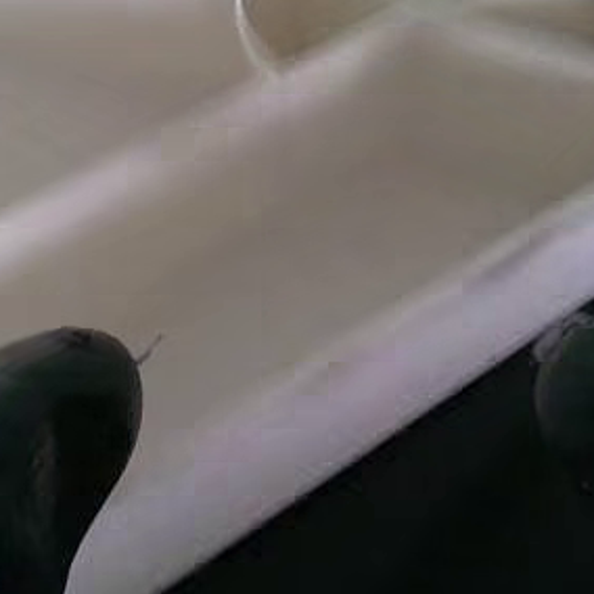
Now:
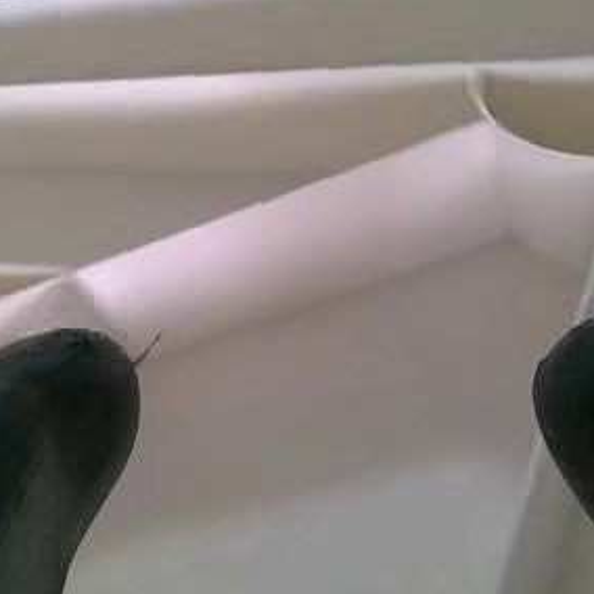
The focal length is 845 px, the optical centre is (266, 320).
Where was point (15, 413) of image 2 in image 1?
on the gripper
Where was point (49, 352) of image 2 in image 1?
on the gripper
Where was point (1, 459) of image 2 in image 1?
on the gripper
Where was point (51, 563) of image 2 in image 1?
on the gripper
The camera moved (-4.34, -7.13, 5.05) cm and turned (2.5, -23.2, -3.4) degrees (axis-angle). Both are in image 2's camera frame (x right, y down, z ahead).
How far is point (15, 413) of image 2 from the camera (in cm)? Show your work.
Match in image 1: it moves with the camera, so can't triangulate
Estimated depth ≈ 7.2 cm
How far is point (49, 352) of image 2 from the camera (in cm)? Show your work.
Match in image 1: it moves with the camera, so can't triangulate
Estimated depth ≈ 8.6 cm
